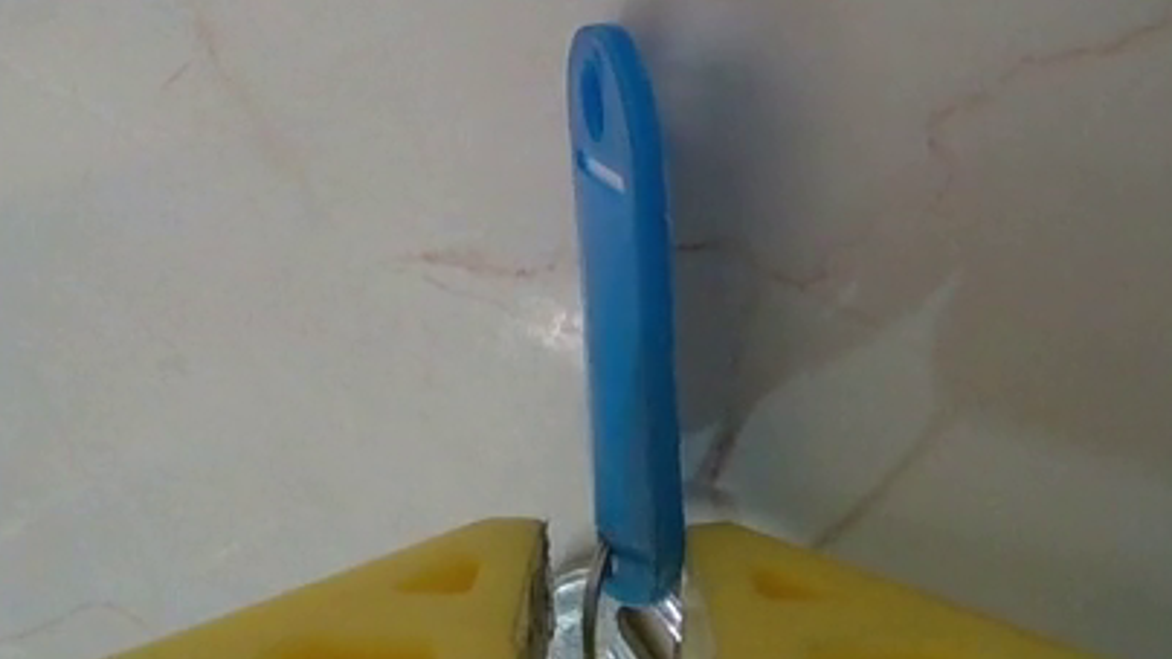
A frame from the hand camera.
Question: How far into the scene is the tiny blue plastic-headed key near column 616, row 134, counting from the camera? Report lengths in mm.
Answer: The depth is 89 mm.

